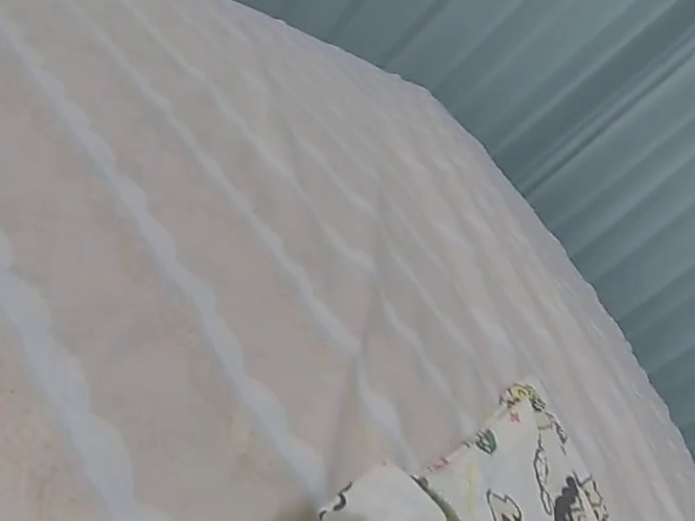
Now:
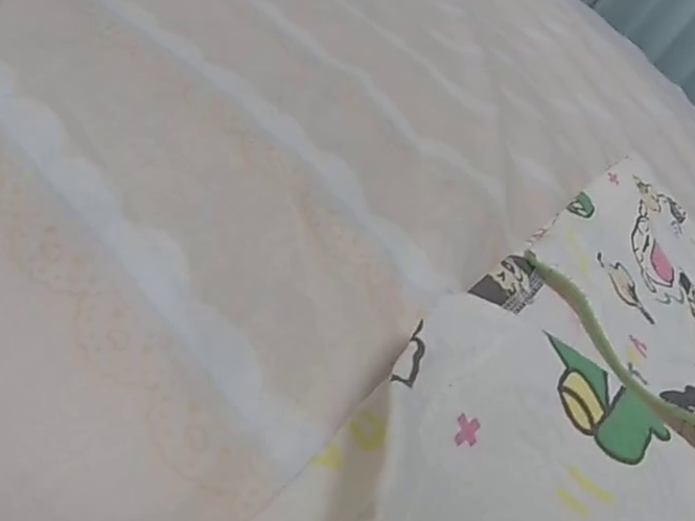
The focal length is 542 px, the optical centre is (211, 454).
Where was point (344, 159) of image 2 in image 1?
[128, 415]
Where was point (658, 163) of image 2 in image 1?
[545, 382]
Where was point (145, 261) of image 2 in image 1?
out of view
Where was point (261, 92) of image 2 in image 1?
[61, 314]
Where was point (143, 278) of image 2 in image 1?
out of view
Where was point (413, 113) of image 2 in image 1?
[251, 344]
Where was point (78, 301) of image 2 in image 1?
out of view
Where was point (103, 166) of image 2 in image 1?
out of view
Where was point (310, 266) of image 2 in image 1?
out of view
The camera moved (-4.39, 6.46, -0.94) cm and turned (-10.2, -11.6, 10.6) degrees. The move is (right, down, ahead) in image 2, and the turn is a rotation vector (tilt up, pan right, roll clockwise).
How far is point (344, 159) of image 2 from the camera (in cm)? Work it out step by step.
Same point in image 1: (128, 415)
Lens distortion: too large to triangulate
Depth ≈ 17.5 cm
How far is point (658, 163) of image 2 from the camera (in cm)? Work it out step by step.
Same point in image 1: (545, 382)
Lens distortion: too large to triangulate
Depth ≈ 35.6 cm
